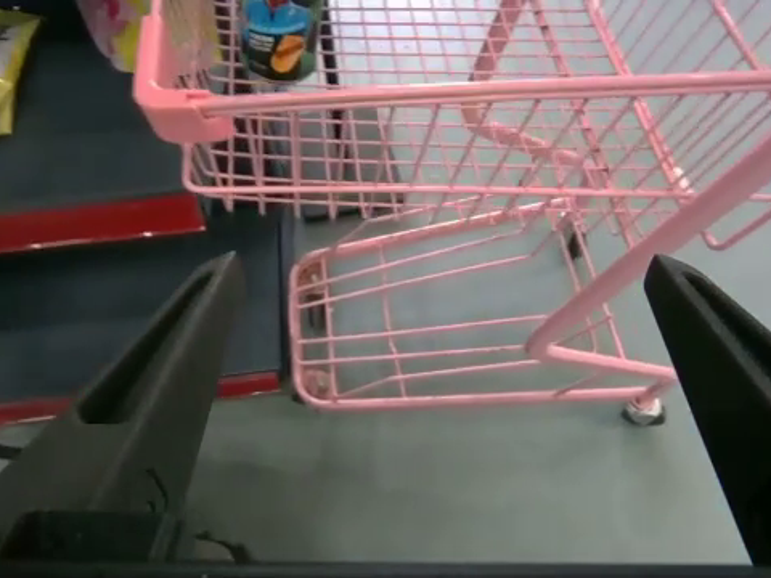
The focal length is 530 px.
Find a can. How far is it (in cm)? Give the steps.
Pixel: (280, 26)
Edges: (241, 41), (315, 41)
Span in the image = 315 - 241 = 74 px
Real span ≈ 5.9 cm
Distance = focal length × real span / span in the image = 530 × 5.9 / 74 = 42.3 cm
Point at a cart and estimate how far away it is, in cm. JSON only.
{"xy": [704, 81], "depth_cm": 27.8}
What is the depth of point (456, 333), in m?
1.007
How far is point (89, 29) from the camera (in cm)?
58.6
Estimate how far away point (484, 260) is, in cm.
107.6
